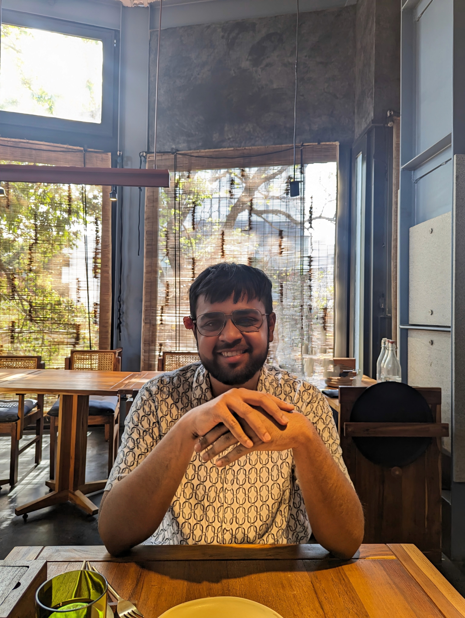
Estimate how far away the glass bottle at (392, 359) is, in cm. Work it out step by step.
Edge pixels: (391, 340), (391, 381)
True size ≈ 20.6 cm
Size in the image = 381 − 340 = 41 px
Focal length ≈ 430 px
Depth = focal length × true size ÷ size in the image = 430 × 20.6 ÷ 41 = 216.0 cm
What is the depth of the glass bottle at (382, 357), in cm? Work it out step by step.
Edge pixels: (384, 337), (377, 381)
True size ≈ 24.8 cm
Size in the image = √((384 − 377)² + (381 − 337)²) = 45 px
Depth = focal length × true size ÷ size in the image = 430 × 24.8 ÷ 45 = 237.0 cm
